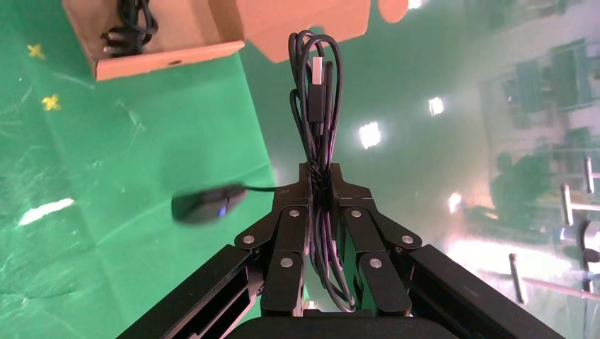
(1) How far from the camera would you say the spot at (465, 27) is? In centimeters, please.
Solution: 104.2 cm
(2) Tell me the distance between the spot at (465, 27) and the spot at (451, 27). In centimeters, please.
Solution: 10.6 cm
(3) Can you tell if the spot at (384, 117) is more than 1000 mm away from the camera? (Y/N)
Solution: N
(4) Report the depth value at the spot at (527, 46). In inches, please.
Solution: 54.7 in
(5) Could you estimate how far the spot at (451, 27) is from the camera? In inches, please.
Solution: 38.6 in
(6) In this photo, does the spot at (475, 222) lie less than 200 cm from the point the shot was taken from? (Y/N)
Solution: Y
